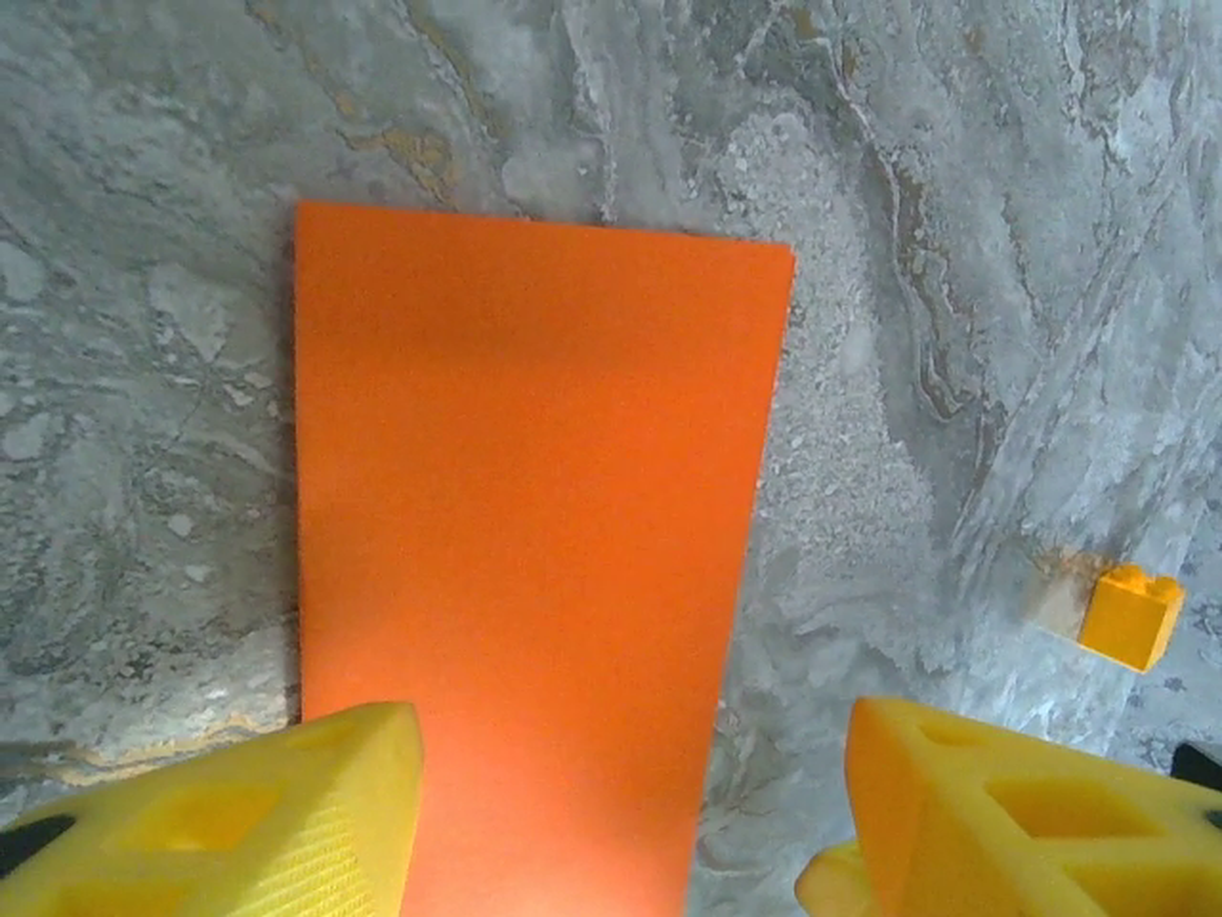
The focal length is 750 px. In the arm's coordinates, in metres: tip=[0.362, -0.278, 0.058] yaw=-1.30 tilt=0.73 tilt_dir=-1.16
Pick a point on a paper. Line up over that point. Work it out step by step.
Paper: at (518, 554)
Where the gripper would land: (471, 616)
Error right in the image ≈ 0.008 m
Error up in the image ≈ 0.008 m
Image right, in the arm's axes = (cos(yaw), sin(yaw)) = (cos(-1.30), sin(-1.30)) = (0.267, -0.964)
Image up, in the arm's axes = (-sin(yaw), cos(yaw)) = (0.964, 0.267)
Move = error right * image right + error up * image up = 0.008 * (0.267, -0.964) + 0.008 * (0.964, 0.267) = (0.010, -0.006) m
New position = tip + move = (0.362, -0.278) + (0.010, -0.006) = (0.372, -0.284) m
Length of the move = sqrt(0.010^2 + (-0.006)^2) = 0.012 m
Already lined up (within 0.02 m)? 0.012 < 0.02, so yes
